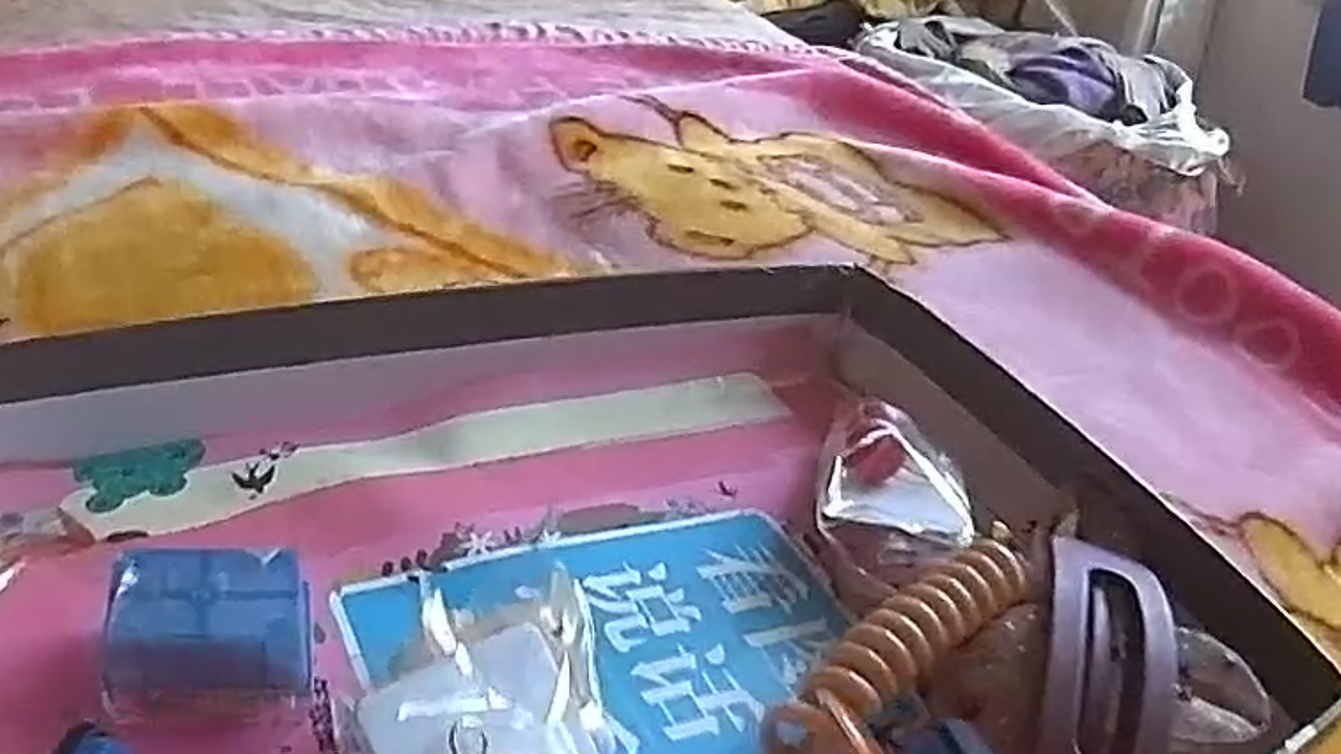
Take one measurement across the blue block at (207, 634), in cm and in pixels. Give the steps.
Physical span ≈ 3.4 cm
Edge pixels: (207, 549), (207, 710)
Span in the image = 710 − 549 = 161 px
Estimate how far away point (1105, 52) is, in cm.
137.0
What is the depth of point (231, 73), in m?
0.58
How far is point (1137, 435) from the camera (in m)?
0.36
